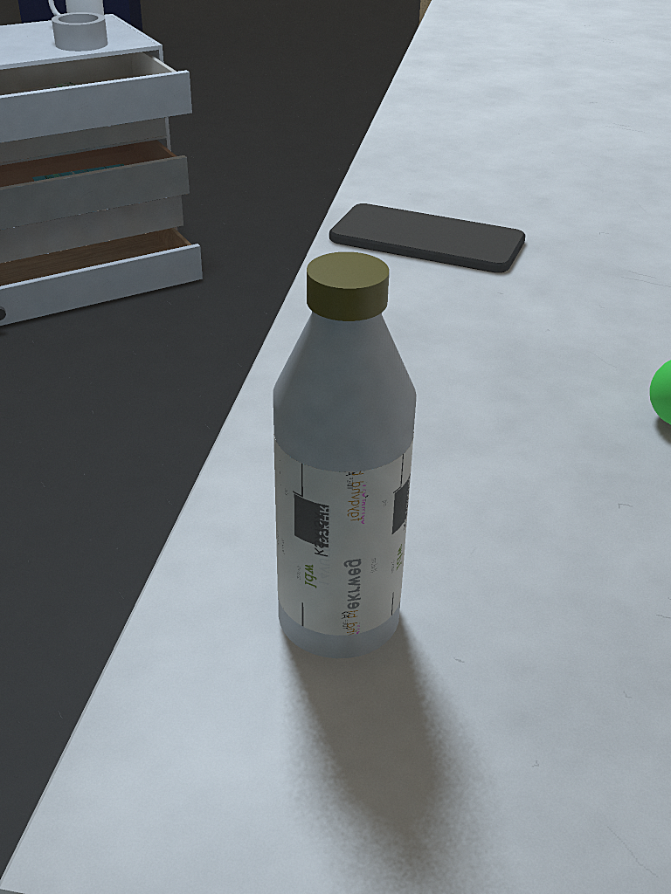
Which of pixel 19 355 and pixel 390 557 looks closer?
pixel 390 557

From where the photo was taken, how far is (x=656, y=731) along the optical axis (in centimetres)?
40.9

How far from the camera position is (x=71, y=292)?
1.943m

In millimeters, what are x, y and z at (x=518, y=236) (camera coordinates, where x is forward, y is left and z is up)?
(786, -146, 169)

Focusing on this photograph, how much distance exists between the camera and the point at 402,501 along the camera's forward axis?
402 mm

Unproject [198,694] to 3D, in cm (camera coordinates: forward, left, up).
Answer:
(42.0, 5.8, -10.6)

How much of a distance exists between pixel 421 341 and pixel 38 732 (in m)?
0.754

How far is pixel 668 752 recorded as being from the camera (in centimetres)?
40.0

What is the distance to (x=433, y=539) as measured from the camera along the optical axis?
503 millimetres

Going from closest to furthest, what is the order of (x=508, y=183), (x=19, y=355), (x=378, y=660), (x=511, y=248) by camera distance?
(x=378, y=660) < (x=511, y=248) < (x=508, y=183) < (x=19, y=355)

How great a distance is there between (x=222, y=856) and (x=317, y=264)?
0.721ft

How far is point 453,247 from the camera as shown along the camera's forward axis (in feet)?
2.515

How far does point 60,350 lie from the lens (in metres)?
1.852

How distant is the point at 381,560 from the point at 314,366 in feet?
0.309

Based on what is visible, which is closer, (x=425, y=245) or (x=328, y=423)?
(x=328, y=423)

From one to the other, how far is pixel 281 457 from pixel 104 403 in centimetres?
137.7

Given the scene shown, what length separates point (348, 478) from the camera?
0.377 metres
